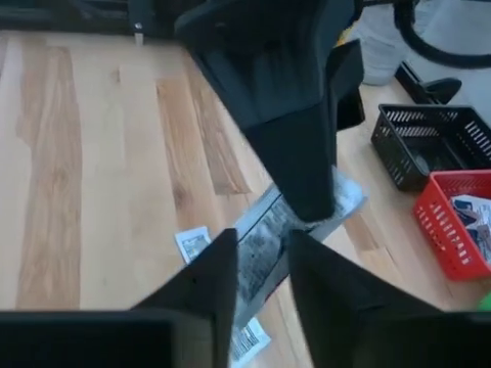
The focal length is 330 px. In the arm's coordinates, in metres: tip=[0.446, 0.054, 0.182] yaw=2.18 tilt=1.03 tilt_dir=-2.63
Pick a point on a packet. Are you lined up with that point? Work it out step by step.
Packet: at (262, 241)
Going straight down, the gripper lands at: (263, 241)
Offset right in the image ≈ -0.001 m
Offset up in the image ≈ 0.001 m
Image right, in the arm's axes = (cos(yaw), sin(yaw)) = (cos(2.18), sin(2.18)) = (-0.572, 0.820)
Image up, in the arm's axes = (-sin(yaw), cos(yaw)) = (-0.820, -0.572)
Move = offset right × image right + offset up × image up = -0.001 × (-0.572, 0.820) + 0.001 × (-0.820, -0.572) = (0.000, -0.001) m
Target = tip + move = (0.446, 0.054) + (0.000, -0.001) = (0.446, 0.053) m
Length of the move = √(0.000² + (-0.001)²) = 0.001 m
Lined up (within 0.02 m)? 0.001 < 0.02, so yes
